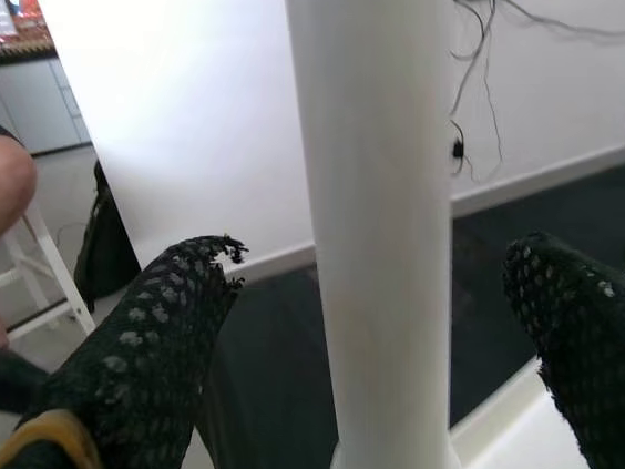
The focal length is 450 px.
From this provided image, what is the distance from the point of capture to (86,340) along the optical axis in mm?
66

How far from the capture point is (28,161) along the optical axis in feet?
2.85

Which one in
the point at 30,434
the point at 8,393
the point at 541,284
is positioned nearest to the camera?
the point at 30,434

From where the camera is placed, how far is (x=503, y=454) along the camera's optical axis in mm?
227

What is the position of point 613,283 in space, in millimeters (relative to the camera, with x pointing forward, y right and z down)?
(72, 50, 8)

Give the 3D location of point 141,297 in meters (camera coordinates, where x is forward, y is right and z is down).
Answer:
(0.072, -0.027, 0.010)

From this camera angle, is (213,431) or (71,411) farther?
(213,431)

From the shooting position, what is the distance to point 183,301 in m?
0.08

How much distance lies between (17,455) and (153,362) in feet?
0.06

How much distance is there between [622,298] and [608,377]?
12 mm

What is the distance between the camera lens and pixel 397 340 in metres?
0.11

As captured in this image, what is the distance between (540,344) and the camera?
84 mm

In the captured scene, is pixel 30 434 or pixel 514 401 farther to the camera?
pixel 514 401

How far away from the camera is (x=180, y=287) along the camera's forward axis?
0.252 feet

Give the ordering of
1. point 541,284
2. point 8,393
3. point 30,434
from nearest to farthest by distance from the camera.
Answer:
point 30,434 → point 541,284 → point 8,393

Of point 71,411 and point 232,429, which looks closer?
point 71,411

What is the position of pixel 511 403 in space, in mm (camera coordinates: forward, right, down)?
(243, 110, 93)

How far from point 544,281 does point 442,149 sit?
34 mm

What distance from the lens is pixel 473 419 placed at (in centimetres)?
22.9

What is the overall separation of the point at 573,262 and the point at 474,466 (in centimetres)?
18.5

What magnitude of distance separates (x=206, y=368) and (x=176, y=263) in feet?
0.07

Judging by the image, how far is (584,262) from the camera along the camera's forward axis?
0.08 meters

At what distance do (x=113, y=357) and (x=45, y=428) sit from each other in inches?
0.41
